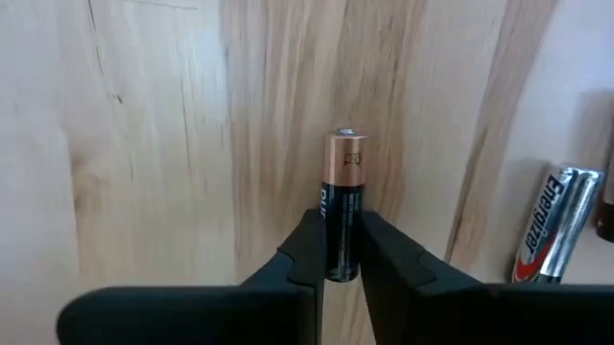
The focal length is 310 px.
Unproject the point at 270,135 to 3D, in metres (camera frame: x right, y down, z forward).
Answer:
(-0.012, -0.012, 0.092)

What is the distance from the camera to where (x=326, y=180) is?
0.301 feet

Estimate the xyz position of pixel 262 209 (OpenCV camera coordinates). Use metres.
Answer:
(-0.015, 0.011, 0.101)

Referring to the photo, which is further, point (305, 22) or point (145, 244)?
point (145, 244)

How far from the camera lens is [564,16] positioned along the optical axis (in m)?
0.08

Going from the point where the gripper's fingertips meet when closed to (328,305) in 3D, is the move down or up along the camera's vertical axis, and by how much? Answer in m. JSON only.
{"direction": "down", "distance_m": 0.028}

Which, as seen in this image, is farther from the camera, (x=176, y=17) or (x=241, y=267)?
(x=241, y=267)

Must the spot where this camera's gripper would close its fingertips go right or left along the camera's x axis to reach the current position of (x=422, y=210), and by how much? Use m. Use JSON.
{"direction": "right", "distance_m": 0.026}

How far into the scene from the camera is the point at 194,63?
0.09 meters

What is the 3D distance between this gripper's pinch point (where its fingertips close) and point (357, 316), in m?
0.03

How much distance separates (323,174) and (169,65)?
0.05 m

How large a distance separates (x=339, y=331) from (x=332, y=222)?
5.1 centimetres

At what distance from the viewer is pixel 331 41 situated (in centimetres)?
8.3

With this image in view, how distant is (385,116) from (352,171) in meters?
0.02

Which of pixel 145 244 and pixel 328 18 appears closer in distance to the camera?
pixel 328 18

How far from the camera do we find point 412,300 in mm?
56

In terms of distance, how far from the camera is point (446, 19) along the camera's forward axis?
8.1 centimetres

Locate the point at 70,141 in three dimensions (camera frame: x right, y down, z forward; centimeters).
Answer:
(-7.3, -1.1, 9.4)

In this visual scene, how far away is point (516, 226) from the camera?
3.93 inches

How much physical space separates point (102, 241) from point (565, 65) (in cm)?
15.3

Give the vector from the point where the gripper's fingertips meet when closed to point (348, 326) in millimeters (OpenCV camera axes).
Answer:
(4, 37, 6)

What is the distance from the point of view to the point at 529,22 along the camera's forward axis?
8.0cm

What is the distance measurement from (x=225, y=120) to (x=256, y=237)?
0.131 feet

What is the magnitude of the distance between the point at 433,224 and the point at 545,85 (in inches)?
1.99

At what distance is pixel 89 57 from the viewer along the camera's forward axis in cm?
8.6
